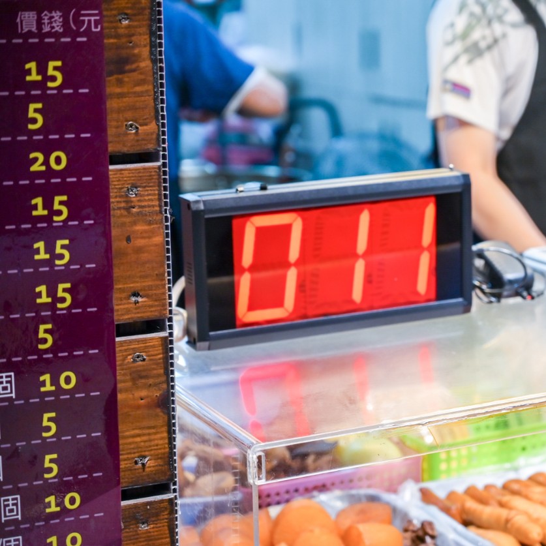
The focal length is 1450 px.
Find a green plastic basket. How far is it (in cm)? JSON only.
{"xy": [506, 447], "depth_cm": 200.5}
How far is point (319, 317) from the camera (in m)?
1.850
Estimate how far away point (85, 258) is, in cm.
133.2
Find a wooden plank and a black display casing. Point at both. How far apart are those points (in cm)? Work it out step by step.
Wooden plank: at (138, 242), depth ≈ 138.8 cm
Black display casing: at (308, 196), depth ≈ 180.0 cm
Gap in the image plane ≈ 14.9 cm
Depth gap = 180.0 - 138.8 = 41.2 cm
Distance = √(gap in the image plane² + depth gap²) = √(14.9² + 41.2²) = 43.8 cm
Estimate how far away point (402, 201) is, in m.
1.867
